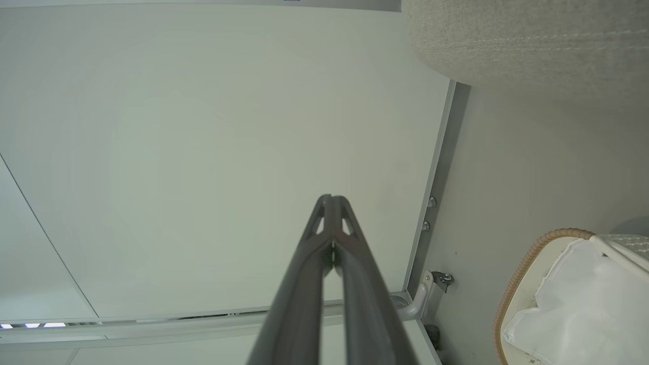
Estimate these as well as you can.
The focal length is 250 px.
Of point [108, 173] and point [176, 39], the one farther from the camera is point [108, 173].
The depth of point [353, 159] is 70.9 cm.
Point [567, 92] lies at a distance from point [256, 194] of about 67.1 cm.
